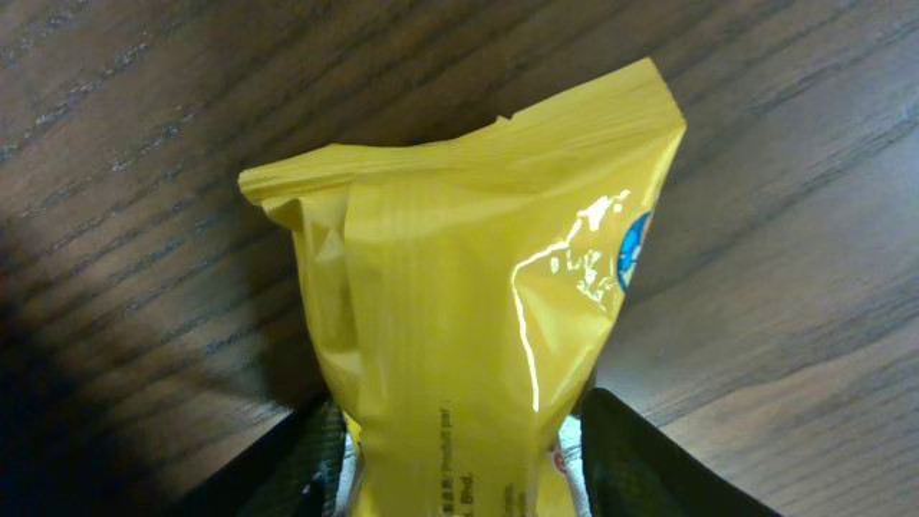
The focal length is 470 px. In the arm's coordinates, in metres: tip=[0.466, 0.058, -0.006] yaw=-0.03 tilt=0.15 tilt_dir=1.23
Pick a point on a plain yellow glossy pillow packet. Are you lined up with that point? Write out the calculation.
Plain yellow glossy pillow packet: at (470, 234)
Going straight down, the gripper lands at: (454, 427)
Offset right in the picture ≈ 0.002 m
Offset up in the picture ≈ 0.044 m
Picture right, in the arm's axes = (cos(yaw), sin(yaw)) = (cos(-0.03), sin(-0.03)) = (1.000, -0.030)
Picture up, in the arm's axes = (-sin(yaw), cos(yaw)) = (0.030, 1.000)
Move = offset right × picture right + offset up × picture up = 0.002 × (1.000, -0.030) + 0.044 × (0.030, 1.000) = (0.003, 0.044) m
Goal = tip + move = (0.466, 0.058) + (0.003, 0.044) = (0.469, 0.102) m
Distance to move = √(0.003² + 0.044²) = 0.044 m
Lined up (within 0.02 m)? 0.044 ≥ 0.02, so no
